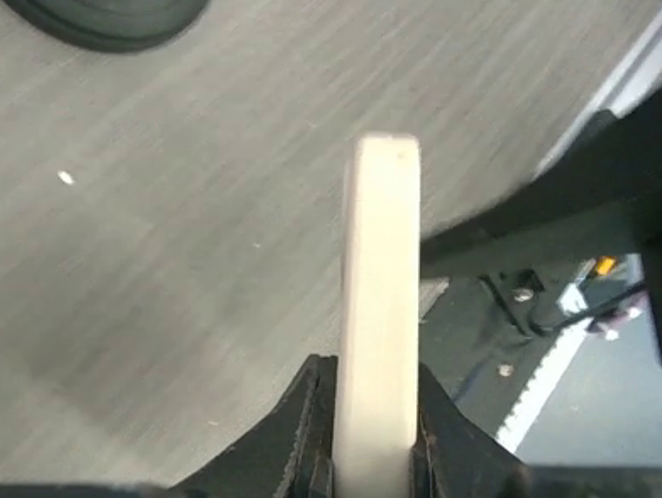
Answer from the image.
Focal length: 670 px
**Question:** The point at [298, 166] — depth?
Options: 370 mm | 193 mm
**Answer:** 370 mm

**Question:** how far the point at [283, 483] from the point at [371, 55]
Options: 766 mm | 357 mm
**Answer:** 357 mm

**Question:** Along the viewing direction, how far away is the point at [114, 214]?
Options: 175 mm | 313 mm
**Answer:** 313 mm

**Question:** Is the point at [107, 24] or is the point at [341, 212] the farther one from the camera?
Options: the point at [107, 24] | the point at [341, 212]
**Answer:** the point at [341, 212]

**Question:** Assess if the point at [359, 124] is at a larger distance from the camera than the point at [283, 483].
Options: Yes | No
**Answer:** Yes

